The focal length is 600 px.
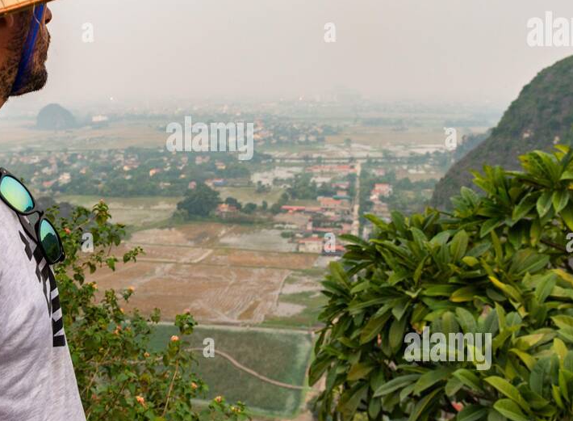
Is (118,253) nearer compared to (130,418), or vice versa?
(130,418)

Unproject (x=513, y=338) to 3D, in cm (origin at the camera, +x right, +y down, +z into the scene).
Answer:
(55, 31, 157)

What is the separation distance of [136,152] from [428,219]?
132 cm

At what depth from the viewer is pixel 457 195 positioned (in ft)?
7.03

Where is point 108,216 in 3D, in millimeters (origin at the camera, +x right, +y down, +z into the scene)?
(-651, 22, 2132)

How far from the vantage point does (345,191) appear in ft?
10.2

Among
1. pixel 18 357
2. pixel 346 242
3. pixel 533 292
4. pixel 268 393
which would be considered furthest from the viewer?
pixel 268 393

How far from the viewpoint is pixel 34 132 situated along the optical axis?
8.57ft

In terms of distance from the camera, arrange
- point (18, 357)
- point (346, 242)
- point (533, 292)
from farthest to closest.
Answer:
point (346, 242) > point (533, 292) > point (18, 357)

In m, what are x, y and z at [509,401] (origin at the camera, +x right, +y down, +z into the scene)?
(0.50, 0.43, 1.47)

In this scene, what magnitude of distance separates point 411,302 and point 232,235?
1182mm

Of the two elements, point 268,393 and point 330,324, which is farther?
point 268,393

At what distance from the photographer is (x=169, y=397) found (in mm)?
1984

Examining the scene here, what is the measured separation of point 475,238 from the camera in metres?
1.99

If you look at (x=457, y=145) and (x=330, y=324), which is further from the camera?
(x=457, y=145)

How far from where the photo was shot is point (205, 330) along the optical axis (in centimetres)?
224

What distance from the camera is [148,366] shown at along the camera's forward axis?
2.05 metres

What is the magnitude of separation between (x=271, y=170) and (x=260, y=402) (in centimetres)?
109

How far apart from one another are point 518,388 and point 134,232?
147 cm

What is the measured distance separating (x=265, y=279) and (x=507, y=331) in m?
1.36

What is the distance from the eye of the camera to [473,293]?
70.1 inches

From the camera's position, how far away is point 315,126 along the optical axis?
11.3ft

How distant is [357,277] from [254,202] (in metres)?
0.94
